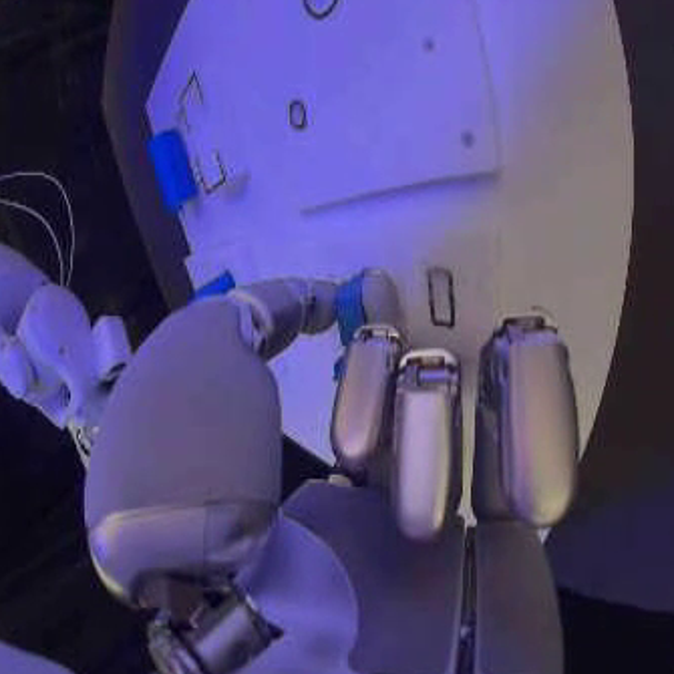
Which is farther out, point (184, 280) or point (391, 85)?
point (184, 280)
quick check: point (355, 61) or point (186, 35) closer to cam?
point (355, 61)
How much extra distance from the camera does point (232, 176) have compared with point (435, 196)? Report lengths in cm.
6.2
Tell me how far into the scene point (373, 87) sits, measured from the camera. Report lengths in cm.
9.3
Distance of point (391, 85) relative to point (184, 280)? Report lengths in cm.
37.3
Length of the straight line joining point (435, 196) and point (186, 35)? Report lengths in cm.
22.0
